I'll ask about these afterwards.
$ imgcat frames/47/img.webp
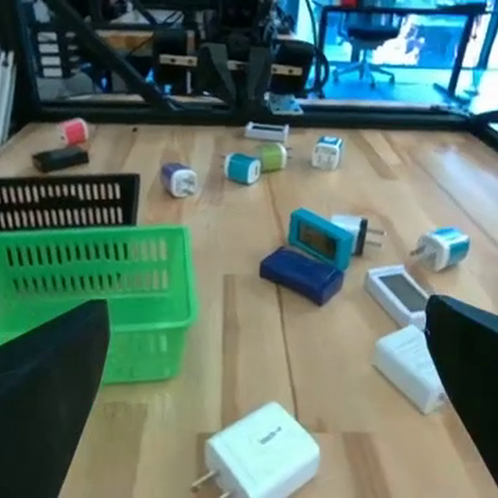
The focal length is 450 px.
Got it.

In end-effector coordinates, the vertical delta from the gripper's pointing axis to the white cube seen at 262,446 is 11.3 cm down.
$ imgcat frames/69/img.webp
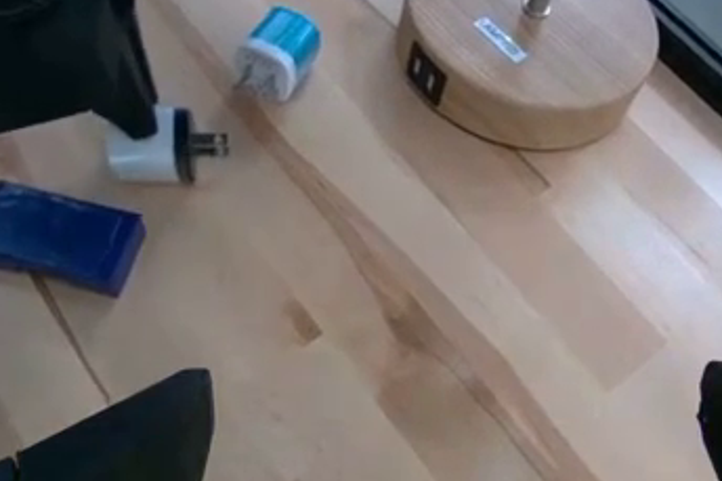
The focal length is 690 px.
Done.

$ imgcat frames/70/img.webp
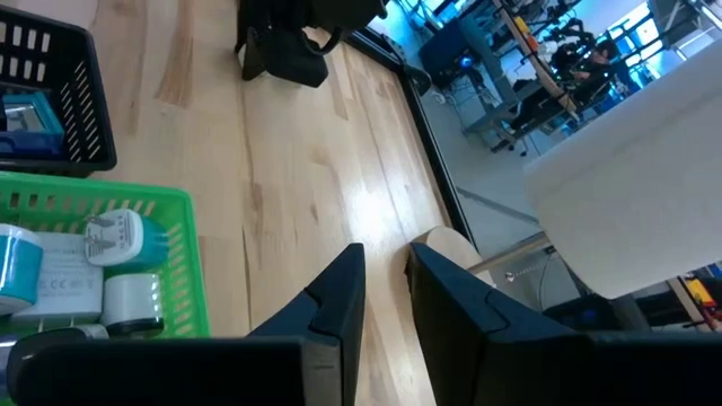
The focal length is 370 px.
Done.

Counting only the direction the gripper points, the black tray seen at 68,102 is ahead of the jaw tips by 16.1 cm.
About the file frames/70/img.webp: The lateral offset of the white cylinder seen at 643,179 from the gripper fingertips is 21.0 cm to the right.
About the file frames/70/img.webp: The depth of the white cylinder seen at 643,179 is 28.3 cm.
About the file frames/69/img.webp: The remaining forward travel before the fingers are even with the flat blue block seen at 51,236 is 17.2 cm.
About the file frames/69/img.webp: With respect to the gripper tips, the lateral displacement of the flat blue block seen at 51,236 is 15.6 cm to the left.
